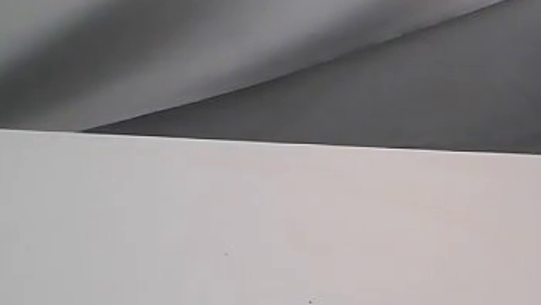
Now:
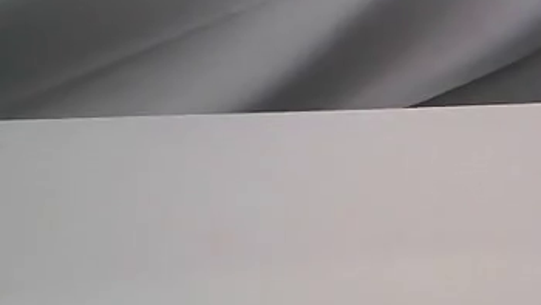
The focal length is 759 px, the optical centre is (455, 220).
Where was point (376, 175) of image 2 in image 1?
[98, 231]
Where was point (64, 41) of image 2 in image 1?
out of view
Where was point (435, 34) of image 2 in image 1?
[192, 37]
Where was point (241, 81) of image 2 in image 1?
out of view
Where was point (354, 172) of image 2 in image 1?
[71, 225]
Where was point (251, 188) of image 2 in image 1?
out of view
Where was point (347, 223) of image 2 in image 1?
[53, 298]
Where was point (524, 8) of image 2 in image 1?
[295, 22]
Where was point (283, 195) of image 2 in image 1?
out of view
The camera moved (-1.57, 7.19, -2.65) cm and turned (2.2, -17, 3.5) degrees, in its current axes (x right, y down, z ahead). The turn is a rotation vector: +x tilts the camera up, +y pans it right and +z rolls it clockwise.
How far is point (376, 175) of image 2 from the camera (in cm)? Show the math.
In image 1: (98, 231)
Lens distortion: small
With the camera's turn undone = (98, 231) rotated by (-2.2, 17, -3.5) degrees = (347, 272)
Shift in y = 272 - 175 = 97 px
Pixels from centre = 272 - 220 = 52 px
Depth = (focal length * move down - pixels from centre * move ahead) / shift = (759 * 7.19 - 52 * (-2.65)) / 97 = (5457.21 - (-137.8)) / 97 = 5595.01 / 97 = 57.7 cm
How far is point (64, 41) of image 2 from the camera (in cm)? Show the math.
In image 1: out of view, so can't triangulate
Depth ≈ 83.8 cm
